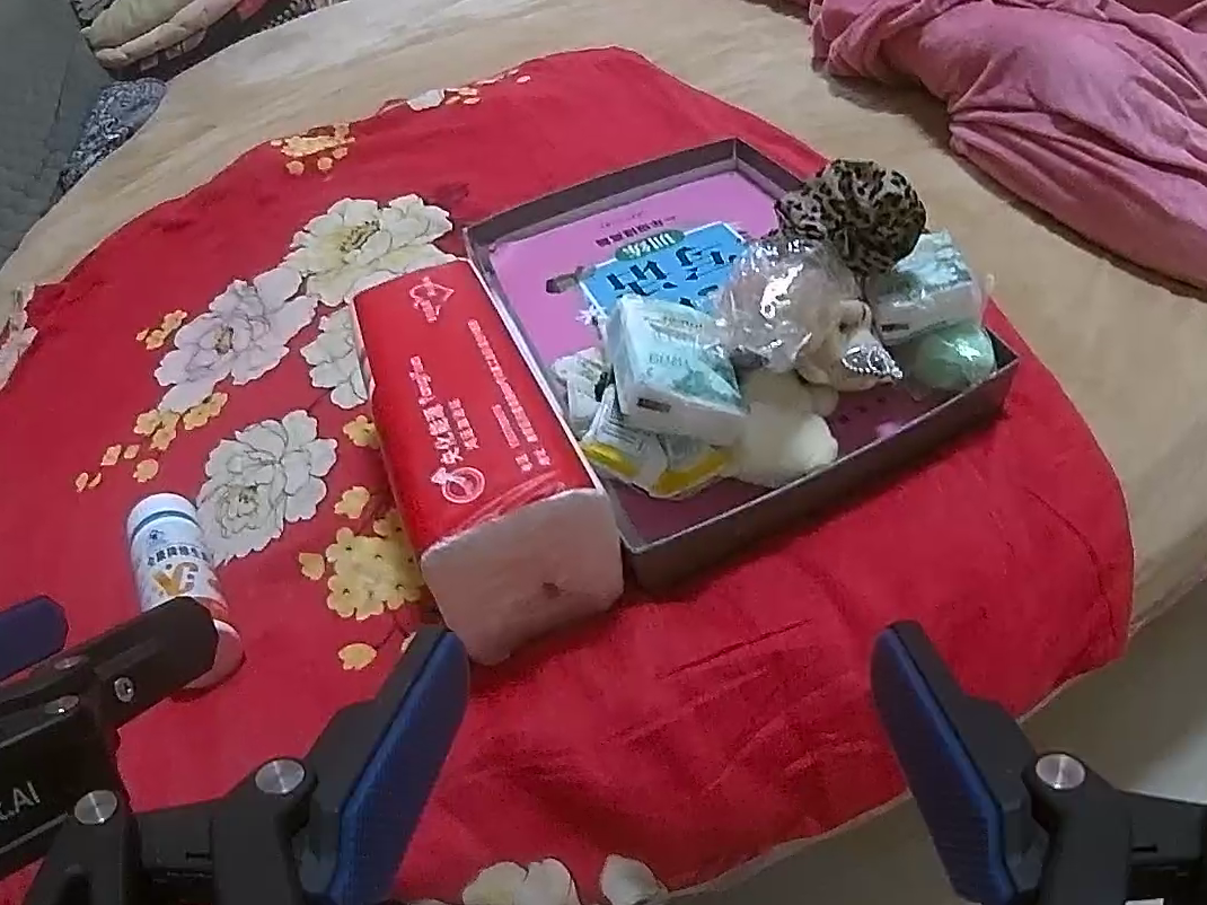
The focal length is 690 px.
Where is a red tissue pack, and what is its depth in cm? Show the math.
Location: (490, 453)
Endpoints: (394, 494), (558, 415)
Size in the image = sqrt((558 - 394)**2 + (494 - 415)**2) = 182 px
Real size ~ 7.1 cm
Depth = focal length * real size / size in the image = 690 * 7.1 / 182 = 26.9 cm
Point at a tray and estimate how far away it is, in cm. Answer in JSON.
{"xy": [794, 509], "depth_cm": 30.7}
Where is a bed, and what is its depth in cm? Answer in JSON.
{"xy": [501, 1], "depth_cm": 107.1}
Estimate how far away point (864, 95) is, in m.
0.645
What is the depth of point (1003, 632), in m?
0.277
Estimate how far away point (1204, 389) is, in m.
0.354
